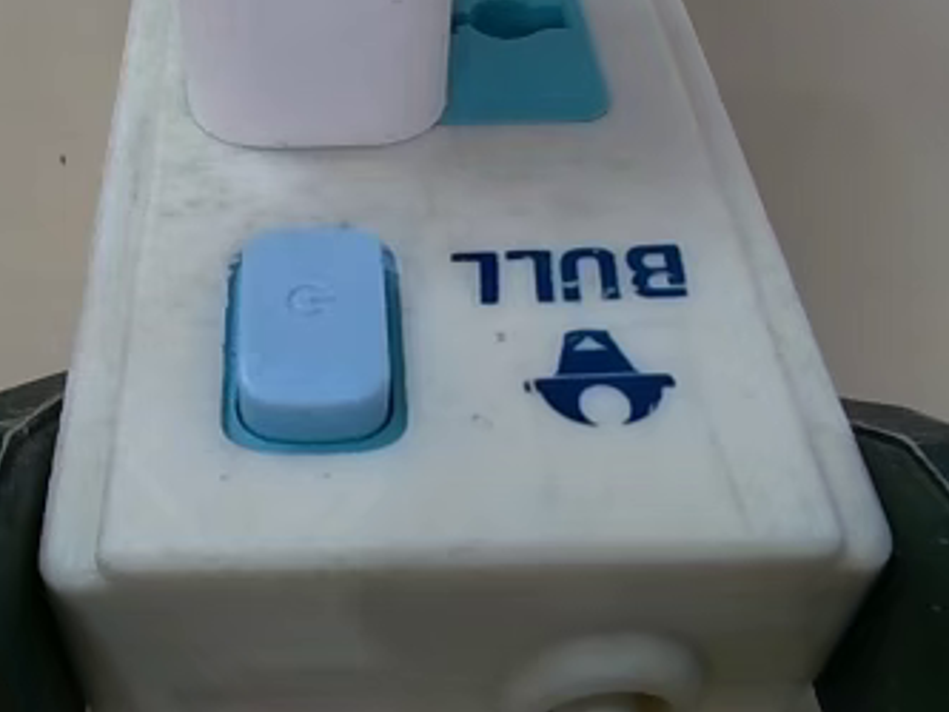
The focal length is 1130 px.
What's the depth to the blue rocker switch?
Answer: 8.2 centimetres
width of the blue rocker switch?
Answer: 1.1 centimetres
